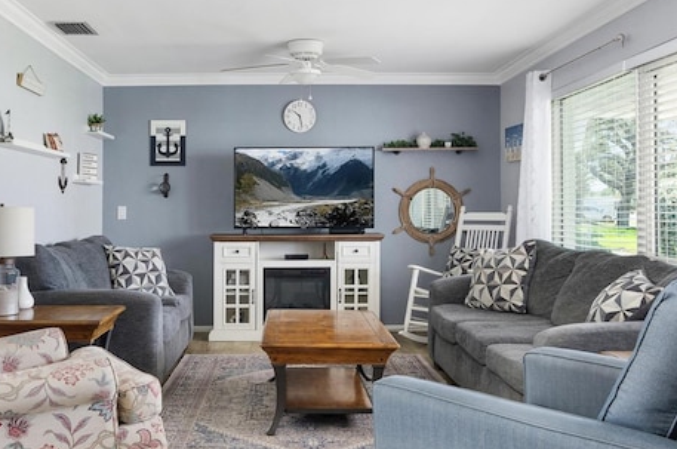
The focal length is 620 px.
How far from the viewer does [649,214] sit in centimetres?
377

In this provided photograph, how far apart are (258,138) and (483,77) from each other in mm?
2204

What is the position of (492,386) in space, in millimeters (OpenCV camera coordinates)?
(790, 834, 3269)

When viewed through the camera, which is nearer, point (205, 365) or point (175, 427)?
point (175, 427)

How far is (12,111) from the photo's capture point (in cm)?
372

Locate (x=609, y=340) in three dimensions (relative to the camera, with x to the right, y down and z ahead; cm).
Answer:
(117, 50, 279)

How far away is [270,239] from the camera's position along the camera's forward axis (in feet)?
17.8

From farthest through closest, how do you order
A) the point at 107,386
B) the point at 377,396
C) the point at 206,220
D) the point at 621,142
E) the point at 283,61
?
1. the point at 206,220
2. the point at 283,61
3. the point at 621,142
4. the point at 107,386
5. the point at 377,396

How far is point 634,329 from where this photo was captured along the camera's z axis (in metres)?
2.81

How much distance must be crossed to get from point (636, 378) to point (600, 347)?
5.34ft

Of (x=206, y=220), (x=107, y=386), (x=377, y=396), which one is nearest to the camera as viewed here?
(x=377, y=396)

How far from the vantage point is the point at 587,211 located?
4.54m

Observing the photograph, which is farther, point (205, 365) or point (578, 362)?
point (205, 365)

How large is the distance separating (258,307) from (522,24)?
3.08 m

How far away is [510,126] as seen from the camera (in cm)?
576

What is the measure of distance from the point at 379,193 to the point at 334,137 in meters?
0.69

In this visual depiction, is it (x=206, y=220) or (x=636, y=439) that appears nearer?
(x=636, y=439)

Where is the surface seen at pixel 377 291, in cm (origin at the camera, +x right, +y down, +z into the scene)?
(34, 59, 556)

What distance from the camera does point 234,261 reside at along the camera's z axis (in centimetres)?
539

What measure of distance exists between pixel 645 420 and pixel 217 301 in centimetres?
447

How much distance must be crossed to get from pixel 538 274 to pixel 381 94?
2.46 metres

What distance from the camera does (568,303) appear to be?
372 centimetres

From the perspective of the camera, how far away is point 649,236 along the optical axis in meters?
3.78
